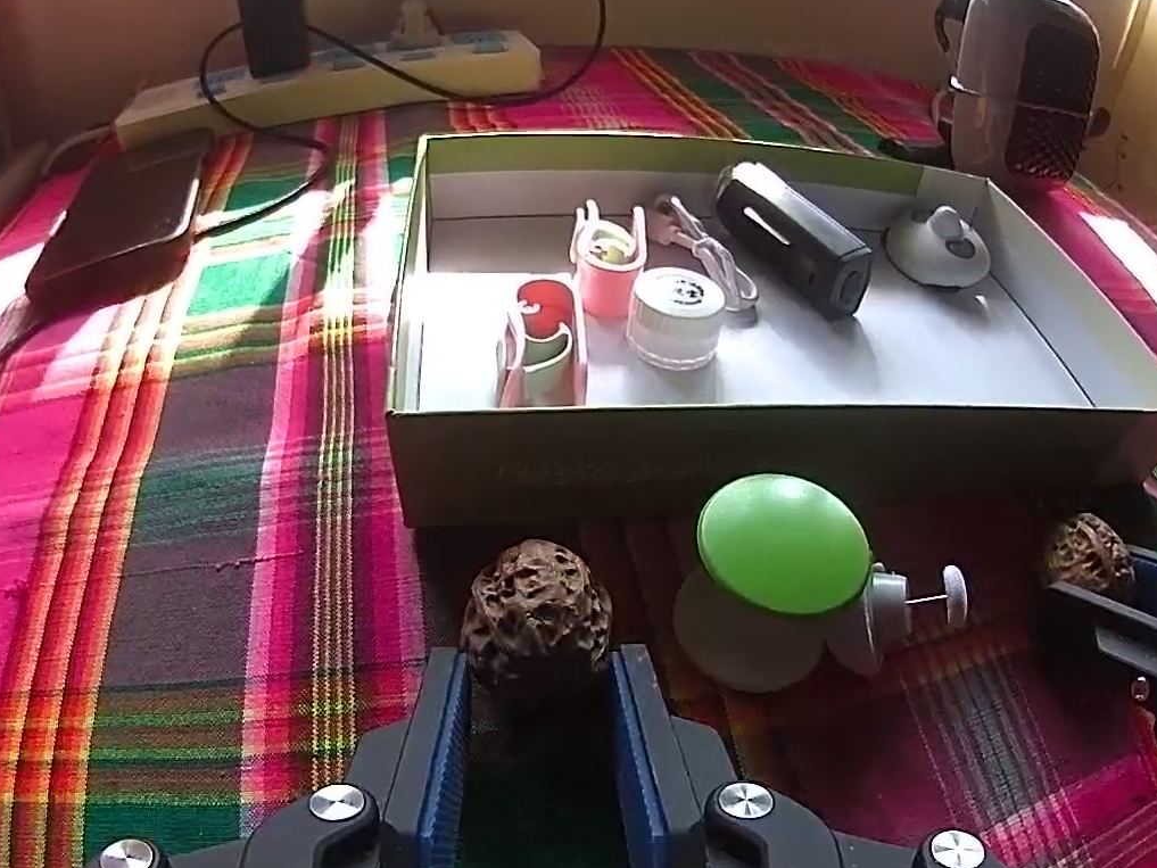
At what distance from the camera does the dark phone at <122, 241> appear (cm)? Use a full sentence.

The image puts the dark phone at <122, 241> at a depth of 23.0 centimeters.

would the brown ball at <538, 611> be more than 4 centimeters across

no

Is the plaid cloth farther from the camera than the power strip, or is it the other way around? Use a full sentence.

Ranking the plaid cloth and the power strip by depth, the farther comes out as the power strip.

